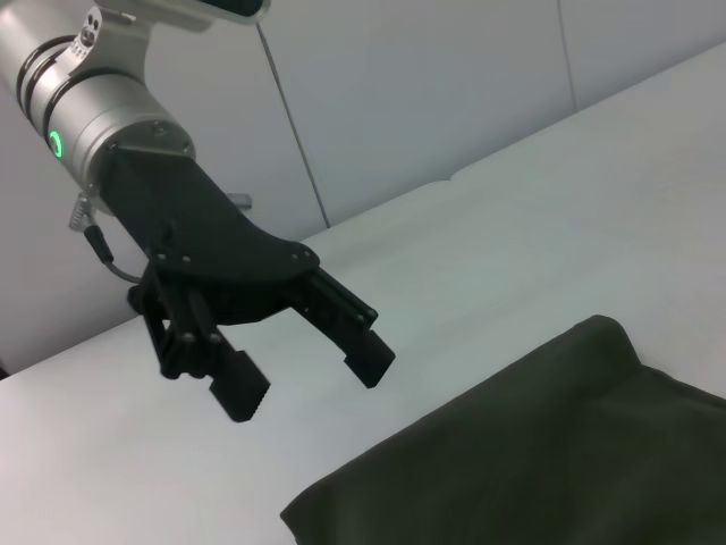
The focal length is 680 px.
**Question:** What's the distance from my viewpoint to the shirt at (545, 455)?
**Answer:** Looking through the camera, the shirt at (545, 455) is about 389 mm away.

**Question:** What's the distance from my viewpoint to the pale wall at (454, 68)?
**Answer:** Looking through the camera, the pale wall at (454, 68) is about 878 mm away.

**Question:** please estimate depth for the spot at (117, 200)
**Answer:** The spot at (117, 200) sits 327 mm from the camera.

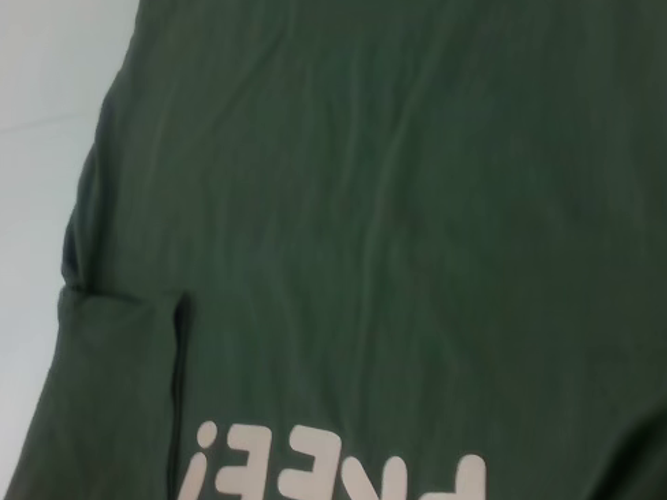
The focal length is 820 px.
**Question:** What's the distance from my viewpoint to the spot at (388, 208)?
**Answer:** Looking through the camera, the spot at (388, 208) is about 396 mm away.

**Question:** What's the distance from my viewpoint to the shirt at (446, 211)?
**Answer:** Looking through the camera, the shirt at (446, 211) is about 374 mm away.

**Question:** please estimate depth for the spot at (489, 346)
**Answer:** The spot at (489, 346) sits 335 mm from the camera.

